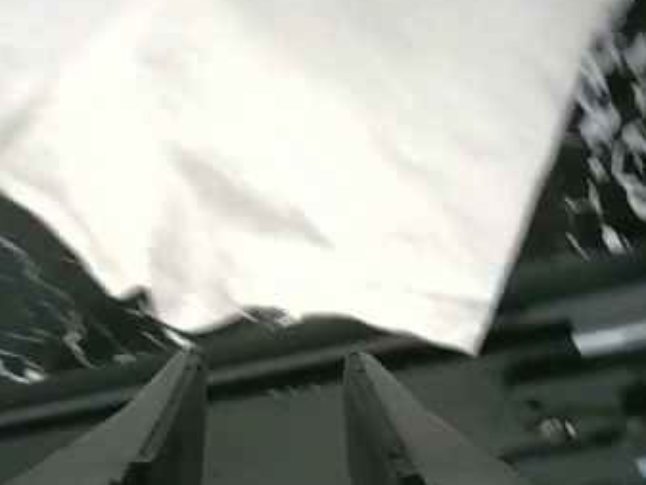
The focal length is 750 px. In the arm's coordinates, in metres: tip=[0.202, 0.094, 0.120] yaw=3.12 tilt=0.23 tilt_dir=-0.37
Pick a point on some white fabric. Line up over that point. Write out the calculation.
White fabric: pixel (259, 46)
Spot straight below the gripper: (354, 75)
Error right in the picture: about -0.028 m
Error up in the picture: about 0.007 m
Picture right, in the arm's axes = (cos(yaw), sin(yaw)) = (cos(3.12), sin(3.12)) = (-1.000, 0.022)
Picture up, in the arm's axes = (-sin(yaw), cos(yaw)) = (-0.022, -1.000)
Move = error right * picture right + error up * picture up = -0.028 * (-1.000, 0.022) + 0.007 * (-0.022, -1.000) = (0.028, -0.008) m
Goal = tip + move = (0.202, 0.094) + (0.028, -0.008) = (0.230, 0.086) m
Length of the move = sqrt(0.028^2 + (-0.008)^2) = 0.029 m
Lined up before moving (within 0.02 m)? 0.029 >= 0.02, so no
